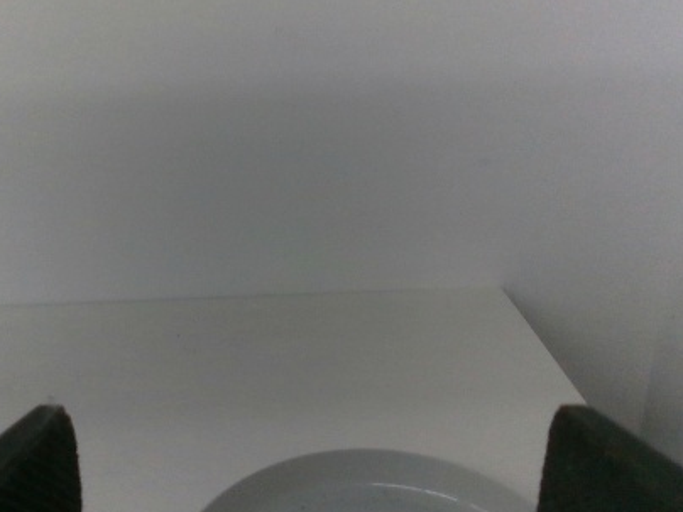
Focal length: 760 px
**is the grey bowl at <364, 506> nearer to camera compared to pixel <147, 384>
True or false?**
True.

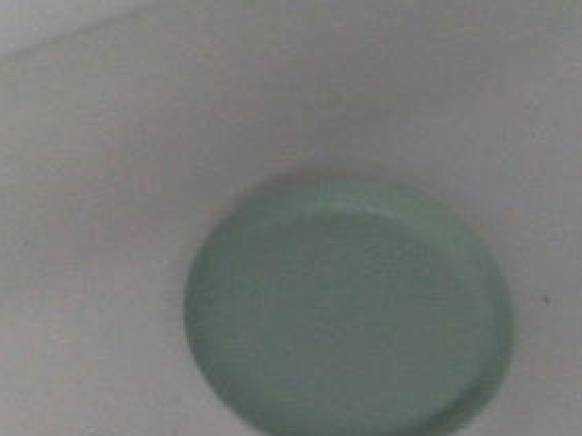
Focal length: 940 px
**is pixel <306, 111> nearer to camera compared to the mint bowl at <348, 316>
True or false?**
False.

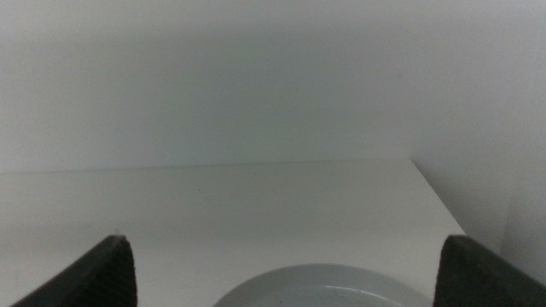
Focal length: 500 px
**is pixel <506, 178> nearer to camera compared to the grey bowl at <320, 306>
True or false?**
False.

